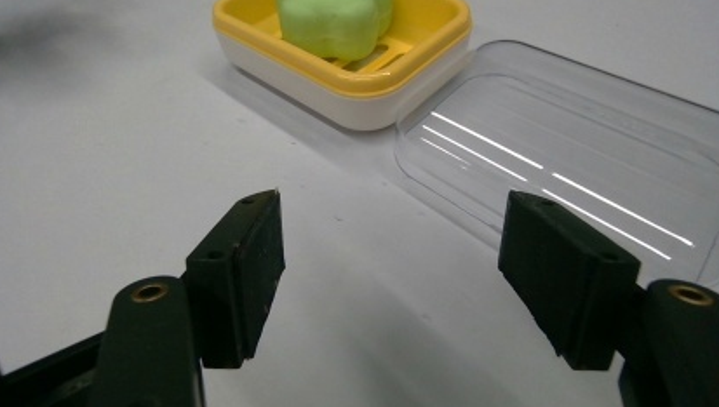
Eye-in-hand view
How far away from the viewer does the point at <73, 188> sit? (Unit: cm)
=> about 18 cm
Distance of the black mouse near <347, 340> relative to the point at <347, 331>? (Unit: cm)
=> I can't spot any black mouse.
